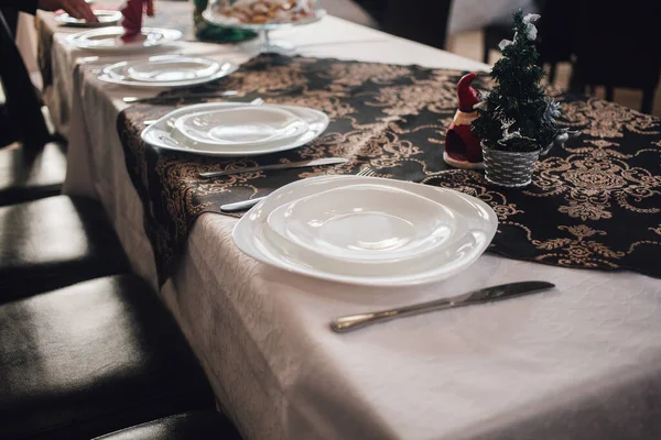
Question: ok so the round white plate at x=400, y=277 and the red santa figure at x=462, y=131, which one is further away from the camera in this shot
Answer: The red santa figure.

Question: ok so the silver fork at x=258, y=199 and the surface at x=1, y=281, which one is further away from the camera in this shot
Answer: The surface at x=1, y=281.

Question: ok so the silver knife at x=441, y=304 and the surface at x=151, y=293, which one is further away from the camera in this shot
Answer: The surface at x=151, y=293.

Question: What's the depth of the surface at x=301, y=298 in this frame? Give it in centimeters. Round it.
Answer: 92 cm.

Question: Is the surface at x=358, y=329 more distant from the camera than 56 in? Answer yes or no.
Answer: No.

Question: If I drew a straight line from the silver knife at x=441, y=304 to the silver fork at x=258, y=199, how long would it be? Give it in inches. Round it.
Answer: 11 in.

